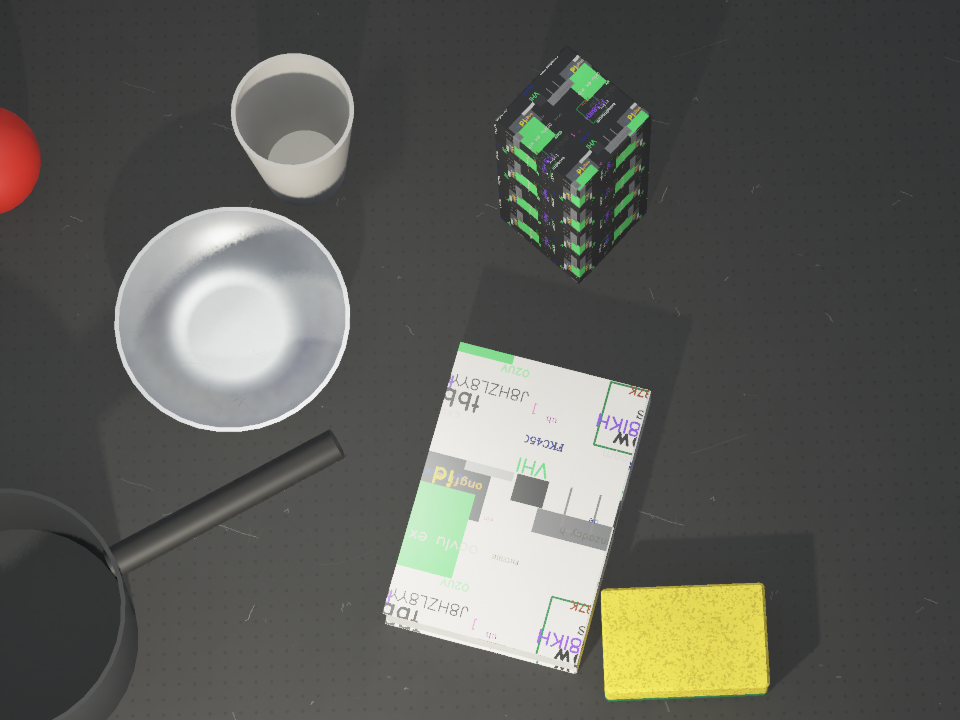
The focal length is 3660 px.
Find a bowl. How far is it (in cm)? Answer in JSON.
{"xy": [232, 319], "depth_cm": 256.9}
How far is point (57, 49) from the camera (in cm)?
263.4
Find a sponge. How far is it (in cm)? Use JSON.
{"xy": [685, 642], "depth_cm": 246.6}
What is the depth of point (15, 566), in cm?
252.2
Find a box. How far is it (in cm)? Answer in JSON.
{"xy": [573, 164], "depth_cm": 238.9}
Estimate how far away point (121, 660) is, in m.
2.437
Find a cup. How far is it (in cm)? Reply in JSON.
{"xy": [295, 126], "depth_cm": 260.1}
